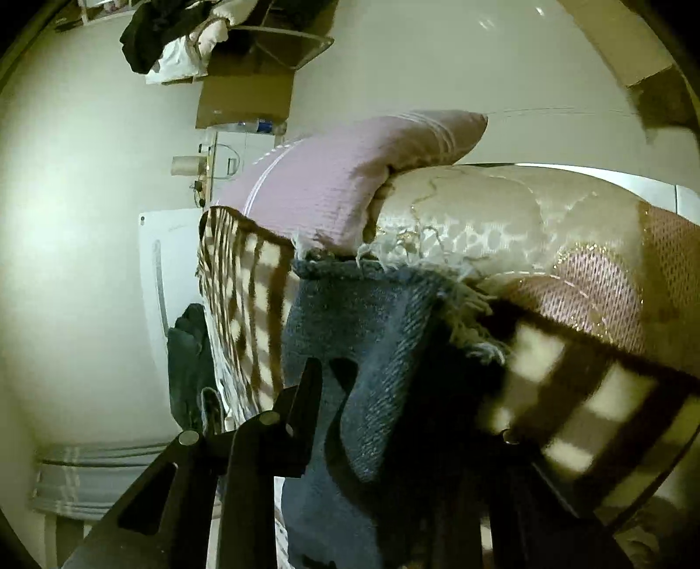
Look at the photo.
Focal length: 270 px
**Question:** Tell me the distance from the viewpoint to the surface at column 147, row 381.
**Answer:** 1.41 m or so.

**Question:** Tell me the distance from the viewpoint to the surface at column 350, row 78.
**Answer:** 0.70 m or so.

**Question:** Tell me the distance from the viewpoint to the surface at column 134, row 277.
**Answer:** 1.27 m or so.

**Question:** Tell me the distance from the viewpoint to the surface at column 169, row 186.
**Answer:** 1.28 m or so.

